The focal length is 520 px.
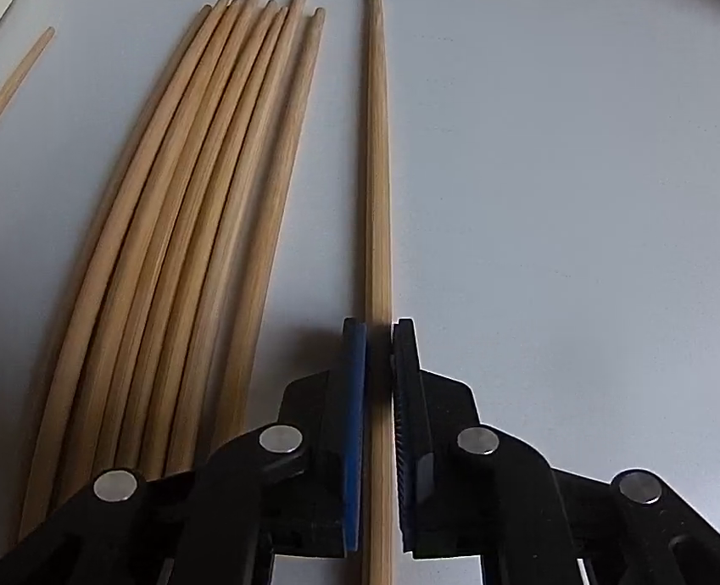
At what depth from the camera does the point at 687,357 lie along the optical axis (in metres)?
0.126

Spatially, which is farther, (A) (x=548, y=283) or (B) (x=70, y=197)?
(B) (x=70, y=197)

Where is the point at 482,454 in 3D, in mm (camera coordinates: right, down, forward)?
(18, 25, 76)

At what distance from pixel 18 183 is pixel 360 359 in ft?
0.503

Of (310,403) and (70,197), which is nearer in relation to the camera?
(310,403)

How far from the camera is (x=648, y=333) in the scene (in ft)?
0.427

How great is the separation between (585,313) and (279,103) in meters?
0.122

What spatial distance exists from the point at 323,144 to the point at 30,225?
0.357 ft

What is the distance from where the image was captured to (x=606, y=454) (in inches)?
4.64

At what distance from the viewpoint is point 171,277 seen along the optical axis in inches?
5.55

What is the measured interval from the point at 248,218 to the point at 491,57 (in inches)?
4.33

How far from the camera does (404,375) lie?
0.328 ft

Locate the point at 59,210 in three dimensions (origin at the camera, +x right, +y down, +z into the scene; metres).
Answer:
(-0.105, -0.025, 0.159)

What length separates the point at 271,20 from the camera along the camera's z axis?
0.192m

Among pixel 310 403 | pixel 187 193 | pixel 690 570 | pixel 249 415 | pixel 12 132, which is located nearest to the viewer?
pixel 690 570

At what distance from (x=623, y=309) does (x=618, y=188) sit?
4.3cm

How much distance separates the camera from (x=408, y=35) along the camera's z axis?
186mm

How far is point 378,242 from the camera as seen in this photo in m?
0.145

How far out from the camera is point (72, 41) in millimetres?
203

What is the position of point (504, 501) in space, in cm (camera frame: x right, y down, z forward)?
(1.9, 2.9, 6.6)

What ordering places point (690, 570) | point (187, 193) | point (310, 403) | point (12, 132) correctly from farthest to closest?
point (12, 132)
point (187, 193)
point (310, 403)
point (690, 570)

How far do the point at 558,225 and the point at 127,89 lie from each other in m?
0.169

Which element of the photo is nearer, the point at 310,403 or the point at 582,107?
the point at 310,403
